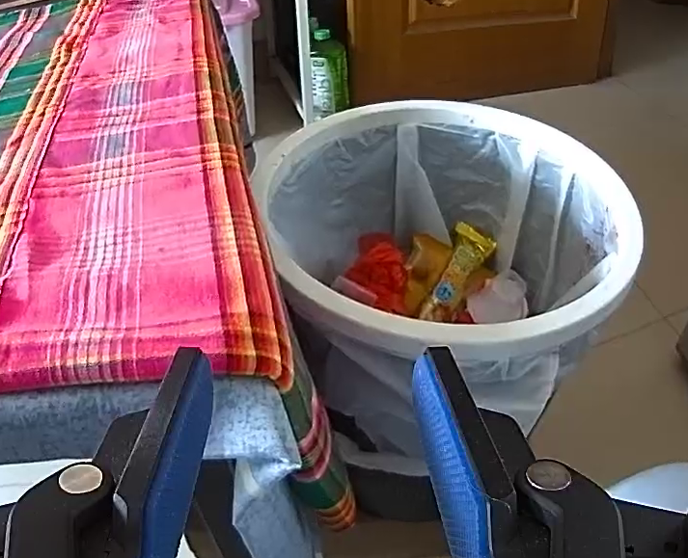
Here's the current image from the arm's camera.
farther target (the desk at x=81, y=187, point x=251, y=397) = the desk at x=81, y=187
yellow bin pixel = not found
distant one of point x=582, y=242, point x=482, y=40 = point x=482, y=40
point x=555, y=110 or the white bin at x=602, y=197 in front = the white bin at x=602, y=197
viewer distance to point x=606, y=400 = 30 inches
